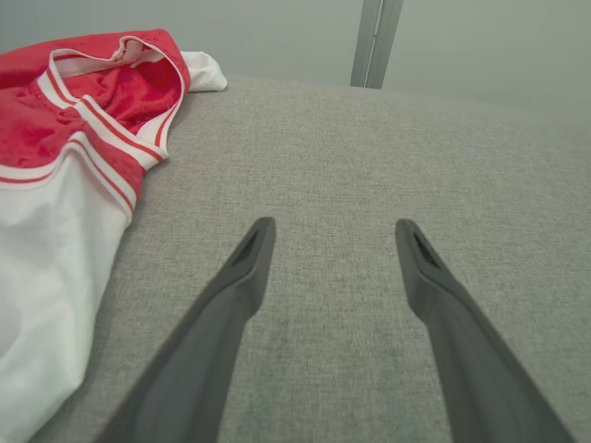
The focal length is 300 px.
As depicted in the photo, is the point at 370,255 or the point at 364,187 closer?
the point at 370,255

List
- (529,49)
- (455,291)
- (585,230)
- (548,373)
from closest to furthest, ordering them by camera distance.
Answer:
(455,291) → (548,373) → (585,230) → (529,49)

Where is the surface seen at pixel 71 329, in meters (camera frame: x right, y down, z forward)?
(-0.090, 0.043, 0.128)

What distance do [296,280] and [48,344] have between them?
0.340 feet

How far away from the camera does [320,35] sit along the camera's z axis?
1.900ft

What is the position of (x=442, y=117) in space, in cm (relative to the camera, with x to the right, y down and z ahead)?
(15.5, -11.1, 30.2)

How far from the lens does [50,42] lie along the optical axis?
25.6 cm

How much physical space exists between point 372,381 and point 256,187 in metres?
0.133

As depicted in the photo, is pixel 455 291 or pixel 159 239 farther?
pixel 159 239

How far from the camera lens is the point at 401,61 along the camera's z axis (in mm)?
603

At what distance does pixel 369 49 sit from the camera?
59.2cm

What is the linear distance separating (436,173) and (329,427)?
0.185m

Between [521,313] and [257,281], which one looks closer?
[257,281]

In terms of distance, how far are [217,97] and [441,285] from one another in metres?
0.288

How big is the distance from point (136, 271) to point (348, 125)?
0.666 ft

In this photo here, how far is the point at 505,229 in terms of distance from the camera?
0.187 metres

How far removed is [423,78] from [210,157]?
58.8cm

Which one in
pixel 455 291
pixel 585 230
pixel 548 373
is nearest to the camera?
pixel 455 291

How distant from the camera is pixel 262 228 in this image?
9.9cm

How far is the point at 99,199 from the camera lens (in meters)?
0.157

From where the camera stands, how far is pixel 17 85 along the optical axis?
0.747 ft

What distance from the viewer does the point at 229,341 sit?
0.076m

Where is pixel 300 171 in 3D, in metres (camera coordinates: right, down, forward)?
(0.004, -0.036, 0.218)
